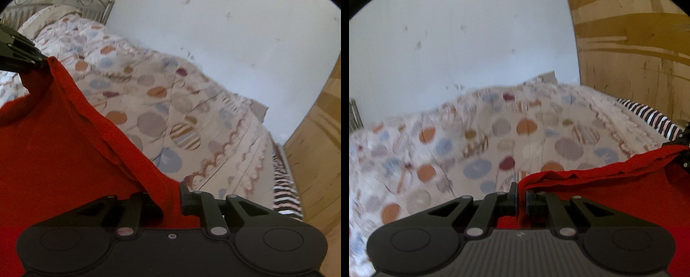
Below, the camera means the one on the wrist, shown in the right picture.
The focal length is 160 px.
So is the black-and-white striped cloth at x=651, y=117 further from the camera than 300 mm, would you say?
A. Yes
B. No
A
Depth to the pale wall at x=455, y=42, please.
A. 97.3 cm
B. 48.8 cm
A
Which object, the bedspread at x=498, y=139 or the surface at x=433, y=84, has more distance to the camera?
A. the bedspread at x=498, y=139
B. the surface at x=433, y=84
B
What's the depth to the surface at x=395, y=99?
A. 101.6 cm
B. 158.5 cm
A
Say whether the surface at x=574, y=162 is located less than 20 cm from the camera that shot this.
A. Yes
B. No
B
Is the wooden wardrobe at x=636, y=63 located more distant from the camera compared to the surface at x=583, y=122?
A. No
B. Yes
B
